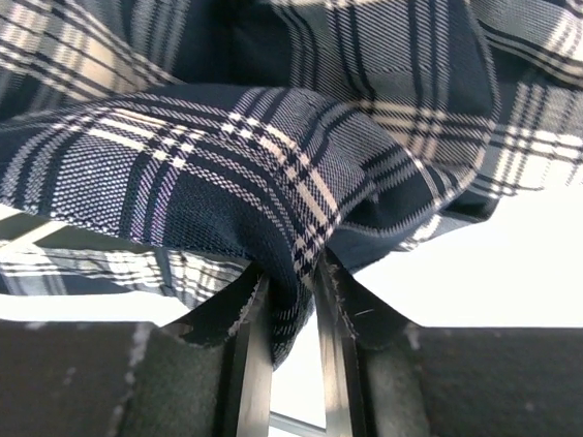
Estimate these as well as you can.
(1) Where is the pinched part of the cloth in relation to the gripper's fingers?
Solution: It is between the two dark fingers of the gripper.
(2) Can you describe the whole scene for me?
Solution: A crumpled plaid cloth in dark navy with cream and pale stripes fills the upper part of the view, resting on a plain white surface. Two black gripper fingers reach in from the bottom and hold a bunched fold of the fabric.
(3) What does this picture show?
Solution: A dark gripper is pinching a piece of navy and cream plaid fabric above a white surface.
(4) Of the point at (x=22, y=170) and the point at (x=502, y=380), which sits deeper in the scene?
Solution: the point at (x=22, y=170)
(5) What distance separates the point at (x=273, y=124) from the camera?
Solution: About 14.3 centimeters from the camera.
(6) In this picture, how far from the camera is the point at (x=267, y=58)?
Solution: 17.1 centimeters or so.
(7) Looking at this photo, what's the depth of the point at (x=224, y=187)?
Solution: 12.8 centimeters or so.
